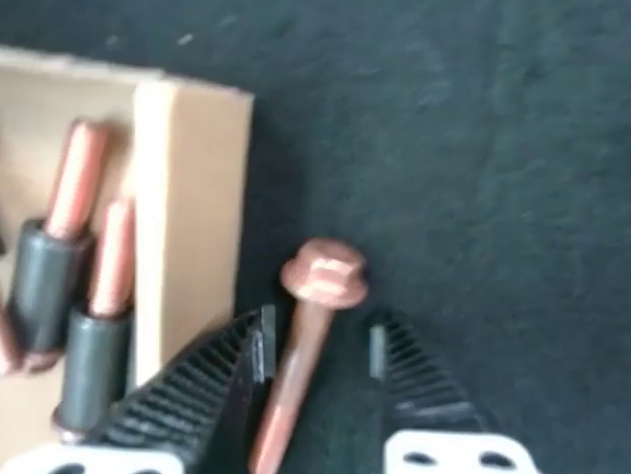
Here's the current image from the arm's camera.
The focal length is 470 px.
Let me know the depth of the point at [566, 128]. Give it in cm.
roughly 10.8 centimetres

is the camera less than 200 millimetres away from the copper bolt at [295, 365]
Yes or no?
yes

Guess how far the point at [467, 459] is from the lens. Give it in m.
roughly 0.079 metres

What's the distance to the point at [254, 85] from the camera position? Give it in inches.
roughly 4.6 inches

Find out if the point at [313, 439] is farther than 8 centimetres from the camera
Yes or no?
yes

